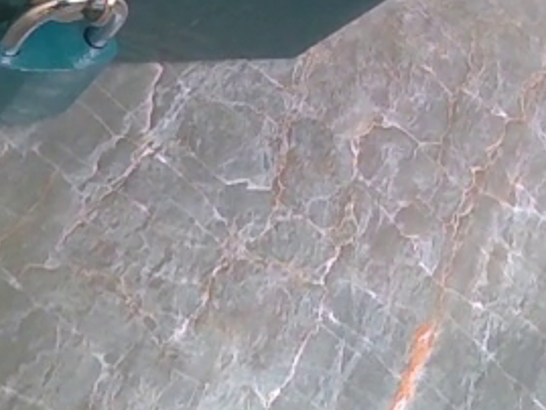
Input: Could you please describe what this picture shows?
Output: A grey, marble-patterned surface with white and orange veins, with a teal object with a curved metal shackle at the top left and a dark teal shape along the top edge.
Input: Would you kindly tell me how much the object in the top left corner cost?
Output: Can't tell from the photo
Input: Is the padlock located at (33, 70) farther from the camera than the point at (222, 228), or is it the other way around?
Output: The point at (222, 228)
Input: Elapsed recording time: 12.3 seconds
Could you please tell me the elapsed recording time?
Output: The elapsed recording time is 12.3 seconds.
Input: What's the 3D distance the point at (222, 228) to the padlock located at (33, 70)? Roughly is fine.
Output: Approx. 0.06 metres
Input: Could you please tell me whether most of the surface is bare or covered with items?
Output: Mostly bare
